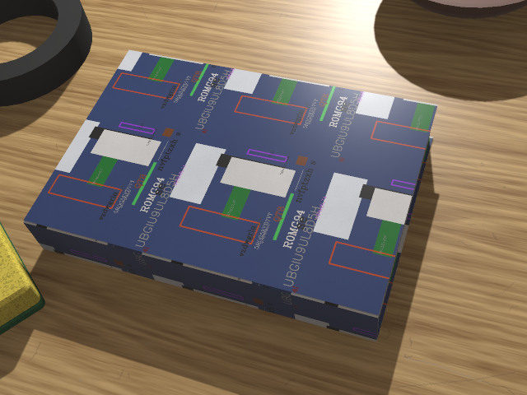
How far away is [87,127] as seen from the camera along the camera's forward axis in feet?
1.363

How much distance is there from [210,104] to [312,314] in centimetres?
14.4

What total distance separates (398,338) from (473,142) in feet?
0.444

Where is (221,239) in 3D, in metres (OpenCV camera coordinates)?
(-0.022, 0.022, 0.360)

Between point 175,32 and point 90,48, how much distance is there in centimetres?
6.3

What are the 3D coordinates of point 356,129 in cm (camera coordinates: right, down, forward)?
(5.3, -3.9, 39.1)

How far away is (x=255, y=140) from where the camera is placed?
1.295 ft

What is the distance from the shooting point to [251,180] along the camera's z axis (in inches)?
14.92

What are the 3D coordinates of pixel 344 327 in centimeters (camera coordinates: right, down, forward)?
(4.1, 6.6, 34.9)

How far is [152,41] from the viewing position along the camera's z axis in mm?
497

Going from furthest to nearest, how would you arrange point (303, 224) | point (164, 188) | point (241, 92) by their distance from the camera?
point (241, 92) → point (164, 188) → point (303, 224)

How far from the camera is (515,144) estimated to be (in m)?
0.410

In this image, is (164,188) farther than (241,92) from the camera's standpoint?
No

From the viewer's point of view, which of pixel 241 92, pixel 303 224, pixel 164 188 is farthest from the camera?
pixel 241 92

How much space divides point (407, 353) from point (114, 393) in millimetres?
150

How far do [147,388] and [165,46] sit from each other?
0.820ft

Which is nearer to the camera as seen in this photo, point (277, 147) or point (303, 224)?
point (303, 224)

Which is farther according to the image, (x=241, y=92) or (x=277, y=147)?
(x=241, y=92)

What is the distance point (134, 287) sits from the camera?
384 mm

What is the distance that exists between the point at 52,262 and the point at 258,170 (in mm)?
132

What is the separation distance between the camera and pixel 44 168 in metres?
0.441

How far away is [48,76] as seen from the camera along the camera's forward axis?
470 millimetres

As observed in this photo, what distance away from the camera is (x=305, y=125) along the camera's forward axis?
0.397m
